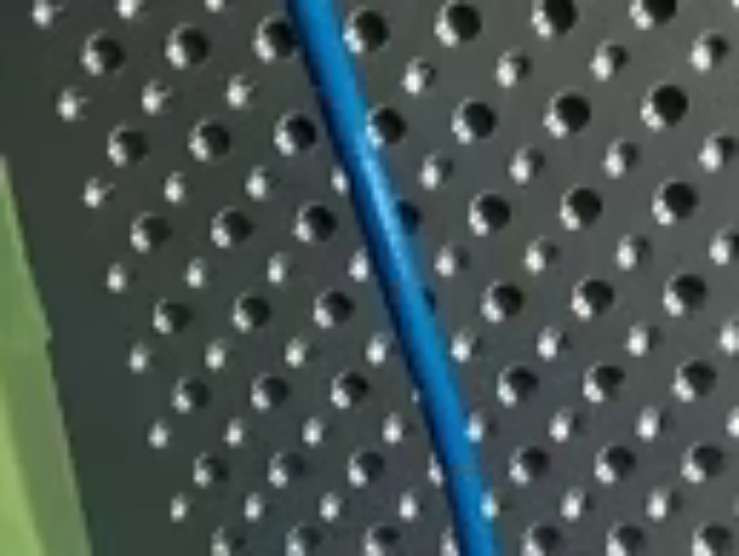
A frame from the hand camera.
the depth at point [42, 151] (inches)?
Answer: about 15.7 in
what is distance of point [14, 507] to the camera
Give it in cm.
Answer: about 44.2 cm
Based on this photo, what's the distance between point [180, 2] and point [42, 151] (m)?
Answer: about 0.051 m
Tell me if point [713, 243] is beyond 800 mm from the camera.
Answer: no
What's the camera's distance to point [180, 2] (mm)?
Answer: about 373 mm
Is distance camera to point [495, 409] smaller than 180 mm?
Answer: no
